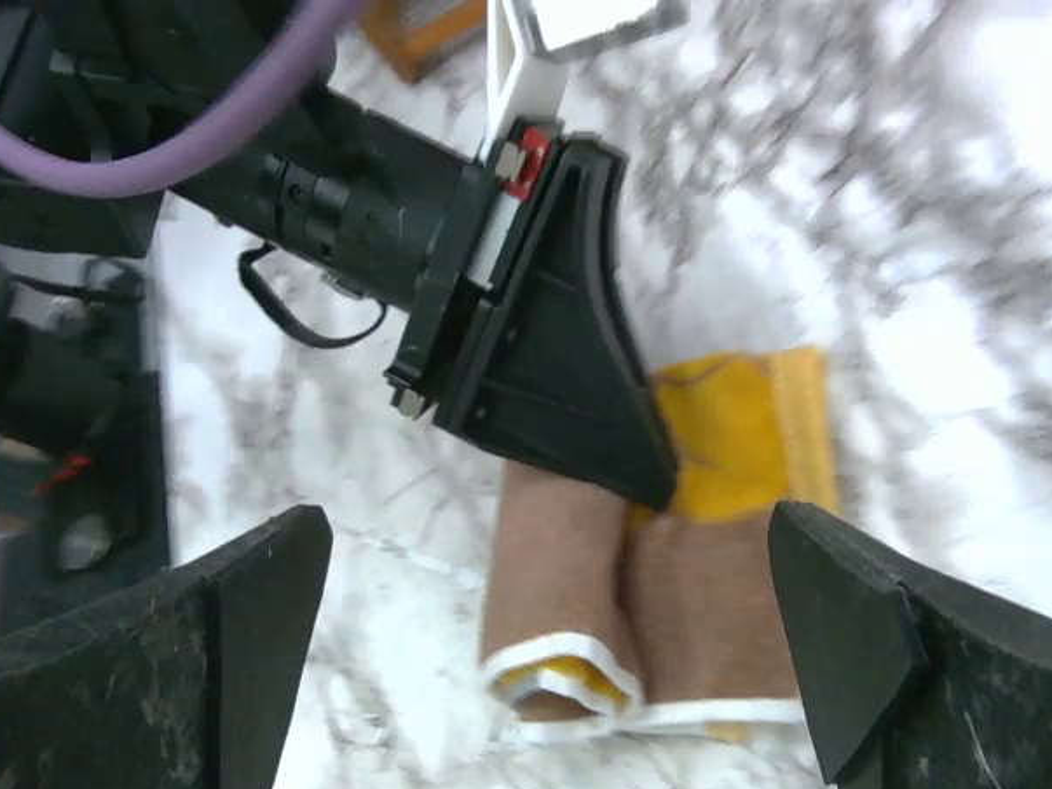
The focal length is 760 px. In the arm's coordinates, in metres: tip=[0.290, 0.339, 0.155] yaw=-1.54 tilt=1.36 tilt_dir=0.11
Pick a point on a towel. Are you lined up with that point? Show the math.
Towel: pixel (632, 632)
Spot straight below the gripper: (694, 631)
Offset right in the picture ≈ -0.018 m
Offset up in the picture ≈ -0.001 m
Picture right, in the arm's axes = (cos(yaw), sin(yaw)) = (cos(-1.54), sin(-1.54)) = (0.031, -1.000)
Picture up, in the arm's axes = (-sin(yaw), cos(yaw)) = (1.000, 0.031)
Move = offset right × picture right + offset up × picture up = -0.018 × (0.031, -1.000) + (-0.001) × (1.000, 0.031) = (-0.002, 0.018) m
Goal = tip + move = (0.290, 0.339) + (-0.002, 0.018) = (0.288, 0.357) m
Distance to move = √((-0.002)² + 0.018²) = 0.018 m
Lined up (within 0.02 m)? 0.018 < 0.02, so yes
